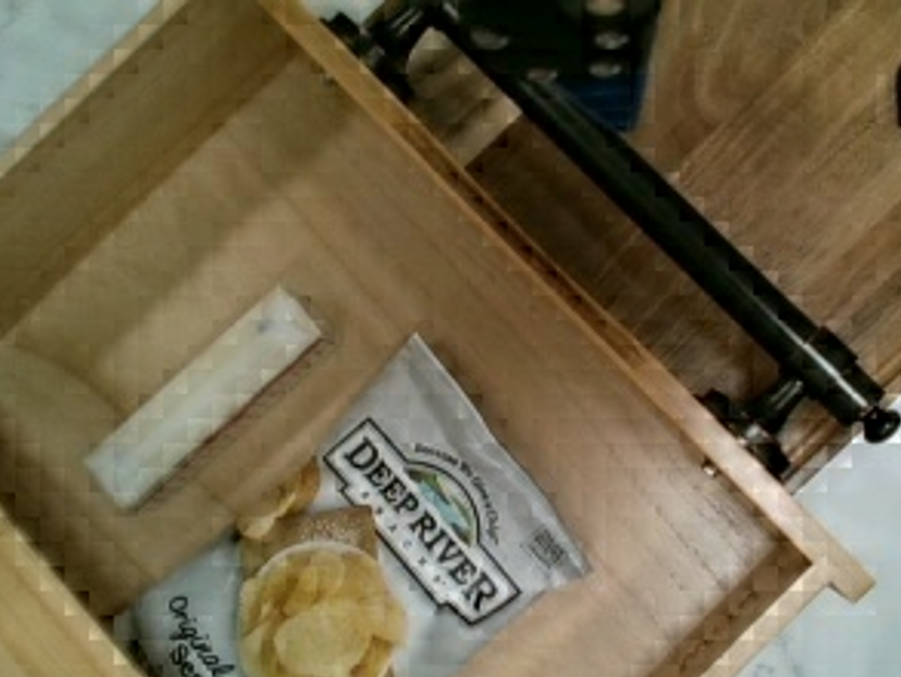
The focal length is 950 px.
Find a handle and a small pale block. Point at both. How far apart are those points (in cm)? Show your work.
Handle: at (687, 232), depth ≈ 38.6 cm
Small pale block: at (201, 401), depth ≈ 41.6 cm
Difference across the image ≈ 22.1 cm
Depth difference = 41.6 - 38.6 = 3.0 cm
Total distance = √(difference across the image² + depth difference²) = √(22.1² + 3.0²) = 22.3 cm
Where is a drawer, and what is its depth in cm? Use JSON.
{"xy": [425, 278], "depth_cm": 44.9}
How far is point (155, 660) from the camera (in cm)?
40.3
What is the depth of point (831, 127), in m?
0.455
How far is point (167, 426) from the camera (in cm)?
41.7
